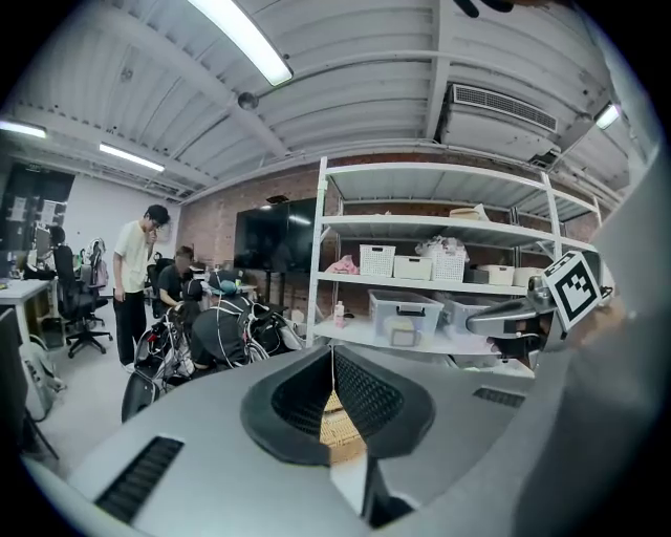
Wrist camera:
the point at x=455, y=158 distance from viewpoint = 139 centimetres
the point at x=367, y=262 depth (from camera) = 111 centimetres
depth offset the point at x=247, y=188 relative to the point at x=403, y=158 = 77 centimetres
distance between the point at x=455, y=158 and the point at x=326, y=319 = 236 centimetres
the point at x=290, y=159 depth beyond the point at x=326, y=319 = 52 centimetres
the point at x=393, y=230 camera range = 123 centimetres
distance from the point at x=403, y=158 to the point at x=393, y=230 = 113 centimetres
